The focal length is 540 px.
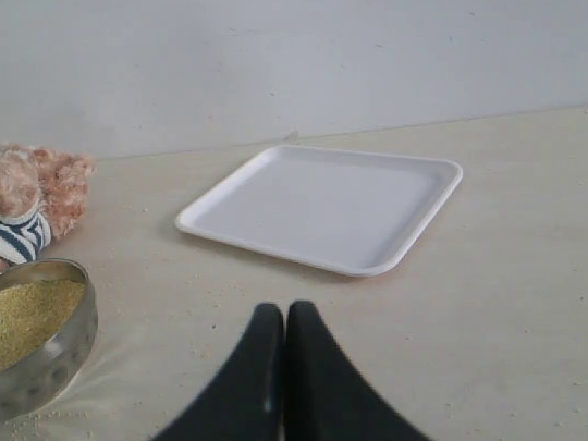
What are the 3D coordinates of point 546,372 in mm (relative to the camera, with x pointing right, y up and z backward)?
(152, -91, -333)

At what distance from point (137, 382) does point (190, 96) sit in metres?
0.41

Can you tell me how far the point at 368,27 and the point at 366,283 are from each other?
0.32m

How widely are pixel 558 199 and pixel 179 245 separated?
0.36 meters

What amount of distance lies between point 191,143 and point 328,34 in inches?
9.81

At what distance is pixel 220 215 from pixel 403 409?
1.013ft

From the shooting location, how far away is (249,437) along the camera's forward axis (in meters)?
0.07

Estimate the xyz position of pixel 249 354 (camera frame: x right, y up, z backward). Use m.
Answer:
(-0.007, -0.023, -0.092)

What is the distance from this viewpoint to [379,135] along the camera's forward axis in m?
0.67

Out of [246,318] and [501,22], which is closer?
[246,318]

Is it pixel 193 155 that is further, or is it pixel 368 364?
pixel 193 155

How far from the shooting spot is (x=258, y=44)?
0.64m

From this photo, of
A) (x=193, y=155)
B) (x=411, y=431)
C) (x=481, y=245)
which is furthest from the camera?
(x=193, y=155)

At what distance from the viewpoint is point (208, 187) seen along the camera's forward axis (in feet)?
2.12

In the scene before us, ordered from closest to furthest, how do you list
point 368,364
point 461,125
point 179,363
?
point 368,364
point 179,363
point 461,125

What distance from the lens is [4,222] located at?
52.1cm

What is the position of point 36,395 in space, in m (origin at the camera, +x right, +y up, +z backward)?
(-0.174, -0.118, -0.370)

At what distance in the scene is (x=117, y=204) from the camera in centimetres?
66.5

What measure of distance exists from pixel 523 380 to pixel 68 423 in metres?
0.30

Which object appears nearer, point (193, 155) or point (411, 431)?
point (411, 431)

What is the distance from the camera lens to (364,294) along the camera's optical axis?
426mm

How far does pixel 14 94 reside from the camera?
748 mm

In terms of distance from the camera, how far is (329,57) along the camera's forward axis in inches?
24.87
